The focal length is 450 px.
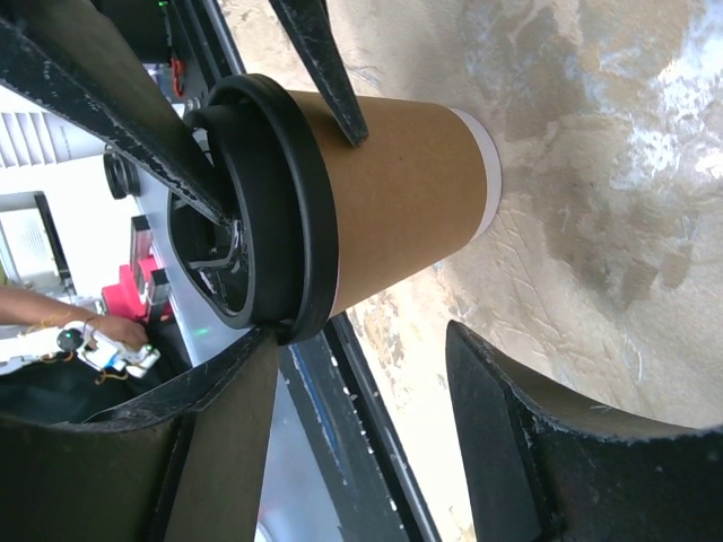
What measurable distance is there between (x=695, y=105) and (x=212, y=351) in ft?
2.08

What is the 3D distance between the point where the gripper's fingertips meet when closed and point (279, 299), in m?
0.04

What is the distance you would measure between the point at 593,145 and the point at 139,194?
83.1 cm

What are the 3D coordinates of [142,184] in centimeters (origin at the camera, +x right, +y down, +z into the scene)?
(-39.3, -16.1, 76.2)

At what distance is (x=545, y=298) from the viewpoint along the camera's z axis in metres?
0.18

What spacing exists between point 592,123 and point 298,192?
0.10m

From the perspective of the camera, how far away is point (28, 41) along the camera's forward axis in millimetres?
85

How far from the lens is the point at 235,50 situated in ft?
1.13

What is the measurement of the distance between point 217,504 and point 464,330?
0.260 feet

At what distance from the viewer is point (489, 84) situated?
0.17 meters

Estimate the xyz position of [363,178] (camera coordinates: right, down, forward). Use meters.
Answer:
(-0.002, -0.028, 0.128)

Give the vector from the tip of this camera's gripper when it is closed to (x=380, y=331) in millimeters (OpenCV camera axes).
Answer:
(8, 16, 134)

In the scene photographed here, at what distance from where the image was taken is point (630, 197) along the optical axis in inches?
5.51

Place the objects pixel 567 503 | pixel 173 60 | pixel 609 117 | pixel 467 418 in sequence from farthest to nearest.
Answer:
pixel 173 60 > pixel 609 117 > pixel 467 418 > pixel 567 503

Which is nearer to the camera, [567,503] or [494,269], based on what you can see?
[567,503]

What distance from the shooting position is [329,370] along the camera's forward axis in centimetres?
35.2

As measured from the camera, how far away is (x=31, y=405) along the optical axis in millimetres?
946

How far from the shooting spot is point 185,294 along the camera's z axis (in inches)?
27.58

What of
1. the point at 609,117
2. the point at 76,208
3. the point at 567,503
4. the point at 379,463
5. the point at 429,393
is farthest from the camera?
the point at 76,208

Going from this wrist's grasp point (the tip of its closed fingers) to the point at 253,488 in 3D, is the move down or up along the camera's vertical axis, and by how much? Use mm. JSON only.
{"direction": "down", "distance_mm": 32}

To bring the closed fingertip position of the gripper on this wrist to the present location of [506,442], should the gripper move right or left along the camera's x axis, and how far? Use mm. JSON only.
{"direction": "right", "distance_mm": 27}

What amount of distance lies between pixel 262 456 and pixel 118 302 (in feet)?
3.44

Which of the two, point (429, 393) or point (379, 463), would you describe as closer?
point (429, 393)

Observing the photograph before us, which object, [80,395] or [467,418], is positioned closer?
[467,418]

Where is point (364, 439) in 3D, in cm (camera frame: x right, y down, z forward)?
(-0.5, 12.3, 33.6)

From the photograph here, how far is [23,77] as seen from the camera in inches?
3.50

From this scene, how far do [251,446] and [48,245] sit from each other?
2.45 meters
